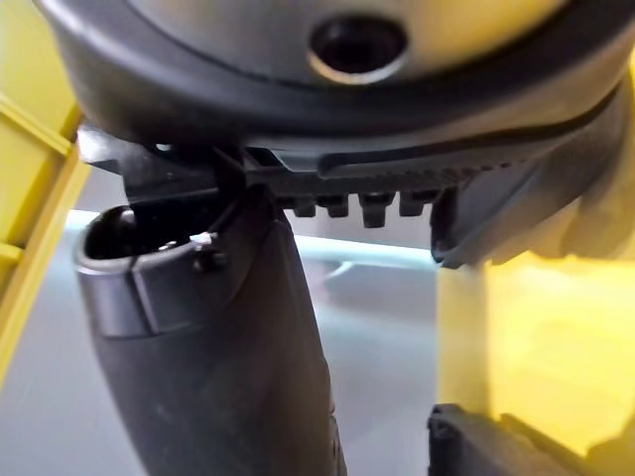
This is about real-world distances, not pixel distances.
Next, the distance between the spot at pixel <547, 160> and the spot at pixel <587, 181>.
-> 2.2 centimetres.
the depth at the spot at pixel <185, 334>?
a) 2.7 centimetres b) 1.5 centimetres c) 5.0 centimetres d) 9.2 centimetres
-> c) 5.0 centimetres
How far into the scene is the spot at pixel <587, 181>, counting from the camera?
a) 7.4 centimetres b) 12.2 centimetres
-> b) 12.2 centimetres
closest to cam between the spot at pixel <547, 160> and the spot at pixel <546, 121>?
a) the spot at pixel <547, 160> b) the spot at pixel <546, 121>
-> b) the spot at pixel <546, 121>
